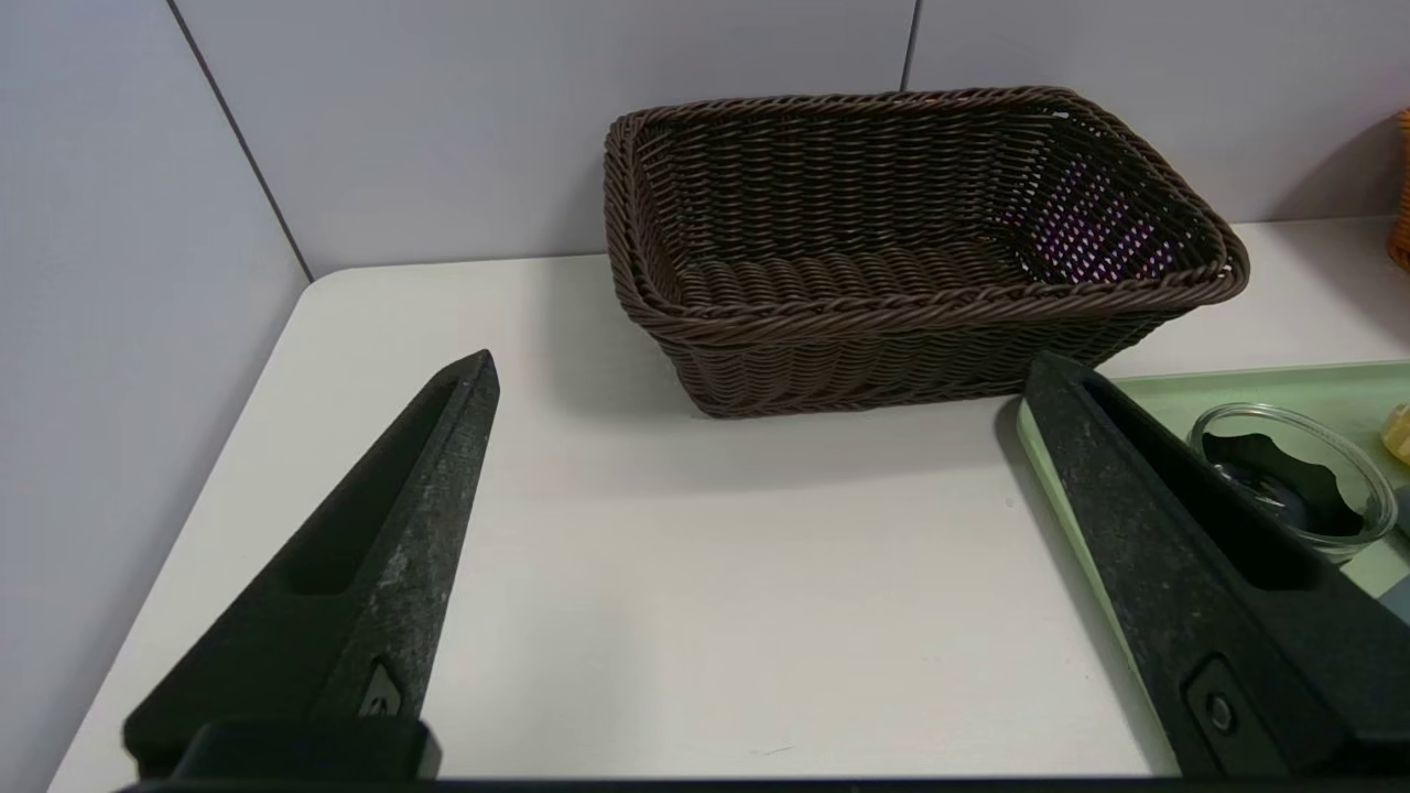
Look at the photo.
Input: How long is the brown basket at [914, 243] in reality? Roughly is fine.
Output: Approx. 298 millimetres
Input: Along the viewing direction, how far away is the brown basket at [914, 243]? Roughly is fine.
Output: Approx. 486 millimetres
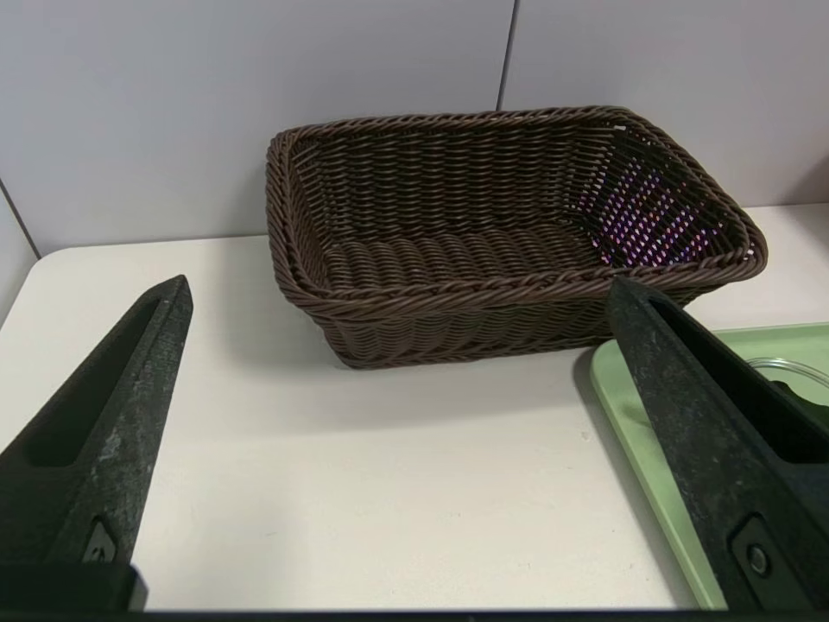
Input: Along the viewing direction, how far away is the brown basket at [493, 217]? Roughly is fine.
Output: Approx. 485 millimetres
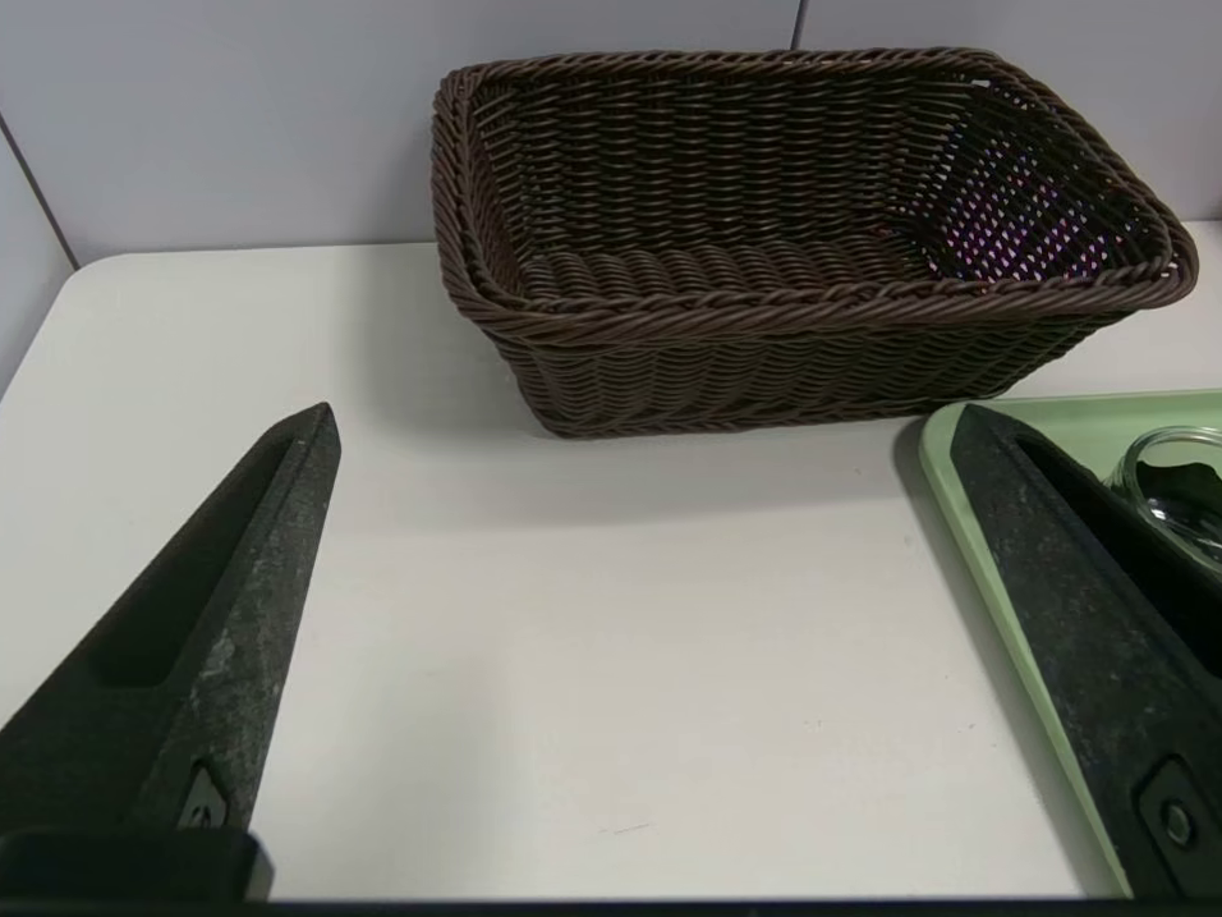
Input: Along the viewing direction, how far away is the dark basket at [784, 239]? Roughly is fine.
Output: Approx. 472 millimetres
